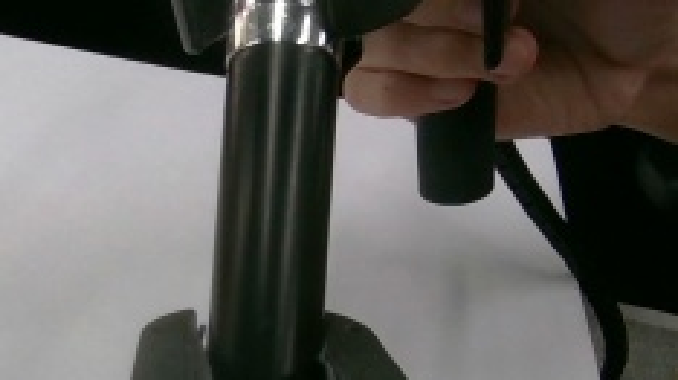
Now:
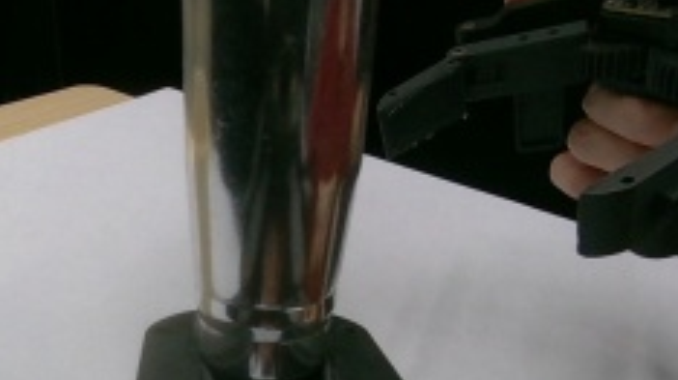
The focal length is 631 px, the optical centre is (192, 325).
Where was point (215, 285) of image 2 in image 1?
moved
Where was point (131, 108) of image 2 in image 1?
out of view
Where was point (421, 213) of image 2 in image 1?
hidden
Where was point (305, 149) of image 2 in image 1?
moved
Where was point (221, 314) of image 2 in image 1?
moved
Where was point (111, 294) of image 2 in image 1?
out of view
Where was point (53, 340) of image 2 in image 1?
out of view
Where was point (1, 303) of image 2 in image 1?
out of view
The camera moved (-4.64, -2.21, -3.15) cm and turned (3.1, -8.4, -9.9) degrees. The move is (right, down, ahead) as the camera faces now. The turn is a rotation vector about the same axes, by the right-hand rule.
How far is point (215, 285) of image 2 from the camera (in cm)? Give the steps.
Match in image 1: it moved, so can't triangulate
Depth by eye ≈ 7.4 cm
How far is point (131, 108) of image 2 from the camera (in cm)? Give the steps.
Match in image 1: out of view, so can't triangulate
Depth by eye ≈ 56.9 cm
